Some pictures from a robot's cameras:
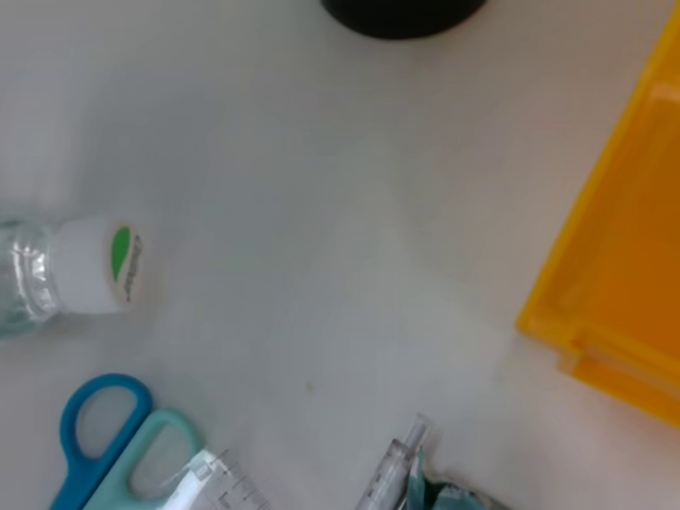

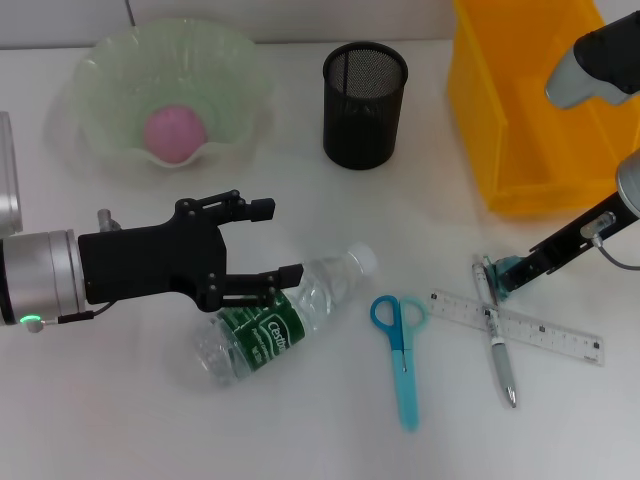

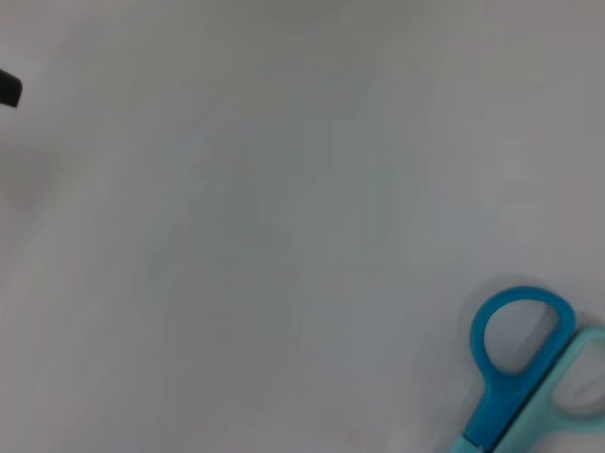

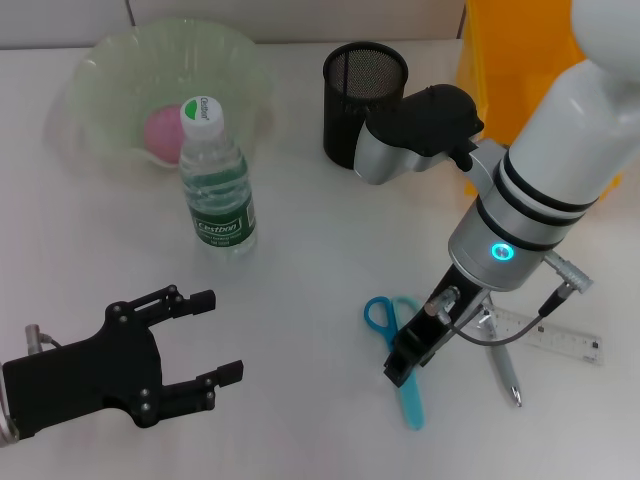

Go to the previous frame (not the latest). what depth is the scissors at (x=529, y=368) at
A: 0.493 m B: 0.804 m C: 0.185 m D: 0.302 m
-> C
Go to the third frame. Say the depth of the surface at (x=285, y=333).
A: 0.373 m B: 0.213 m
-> B
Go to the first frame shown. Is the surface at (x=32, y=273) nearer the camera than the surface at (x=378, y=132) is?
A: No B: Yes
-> B
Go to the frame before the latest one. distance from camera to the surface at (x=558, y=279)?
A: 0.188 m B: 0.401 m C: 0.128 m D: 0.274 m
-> A
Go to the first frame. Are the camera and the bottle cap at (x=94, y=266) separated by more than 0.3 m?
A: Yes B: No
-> B
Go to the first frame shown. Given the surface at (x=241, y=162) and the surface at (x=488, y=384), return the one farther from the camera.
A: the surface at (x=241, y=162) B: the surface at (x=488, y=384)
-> A
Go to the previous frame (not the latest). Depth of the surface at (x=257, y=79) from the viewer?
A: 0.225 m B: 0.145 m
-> A
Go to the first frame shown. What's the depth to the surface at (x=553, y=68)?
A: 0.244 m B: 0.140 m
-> A
